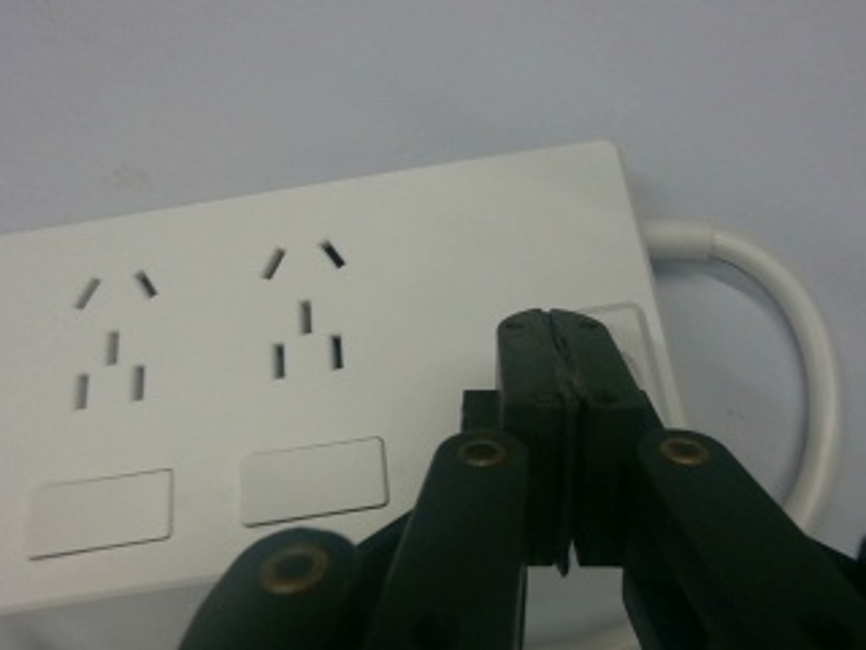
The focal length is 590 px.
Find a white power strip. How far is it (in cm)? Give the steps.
Position in the image: (261, 366)
Endpoints: (292, 191), (348, 534)
Apparent size = √((348 - 292)² + (534 - 191)²) = 348 px
Actual size ≈ 8.0 cm
Depth = focal length · actual size / apparent size = 590 · 8.0 / 348 = 13.6 cm
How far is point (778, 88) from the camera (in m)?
0.171
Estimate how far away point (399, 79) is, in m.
0.181
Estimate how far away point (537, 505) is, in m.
0.078
